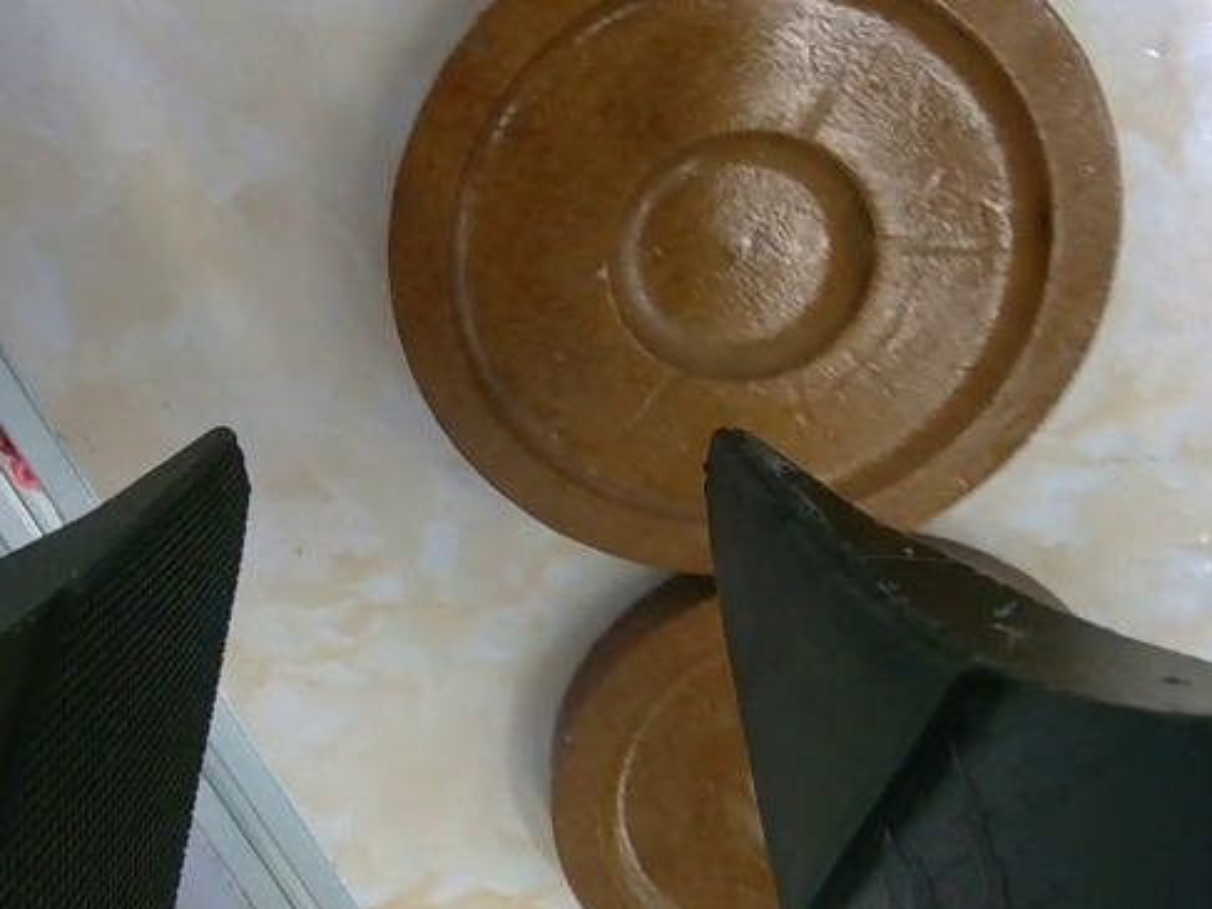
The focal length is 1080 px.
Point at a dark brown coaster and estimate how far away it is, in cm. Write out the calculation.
Pixel: (755, 200)
Endpoints: (394, 298), (1114, 142)
Apparent size = sqrt((1114 - 394)^2 + (298 - 142)^2) = 737 px
Actual size: about 10.9 cm
Depth = focal length * actual size / apparent size = 1080 * 10.9 / 737 = 16.0 cm
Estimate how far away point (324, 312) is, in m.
0.183
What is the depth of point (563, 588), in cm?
19.9
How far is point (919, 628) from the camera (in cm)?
8.2
